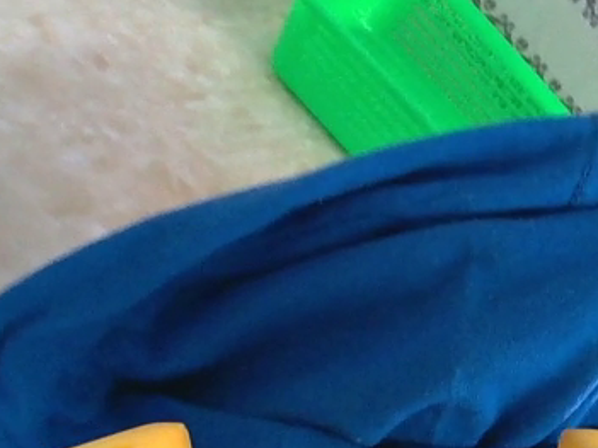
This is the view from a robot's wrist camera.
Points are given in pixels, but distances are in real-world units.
dist point (483,273) to point (518,367): 2 centimetres
distance between point (259,252) and point (14,176): 28 centimetres
point (133,217) minus point (537,295) depth: 29 centimetres
camera depth of point (14,176): 40 centimetres
further back: point (518,367) or point (259,252): point (259,252)
depth reading for point (483,273): 15 centimetres
true distance point (537,295) to point (133,217): 33 centimetres
